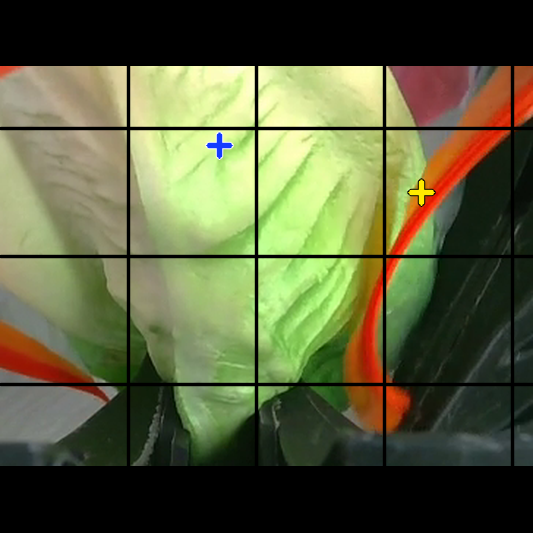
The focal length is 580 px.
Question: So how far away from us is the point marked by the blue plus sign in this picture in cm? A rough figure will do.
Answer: Around 8 cm

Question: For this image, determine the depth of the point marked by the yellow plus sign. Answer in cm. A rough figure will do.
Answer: Around 10 cm

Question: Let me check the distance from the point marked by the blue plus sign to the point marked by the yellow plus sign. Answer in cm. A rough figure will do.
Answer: Around 4 cm

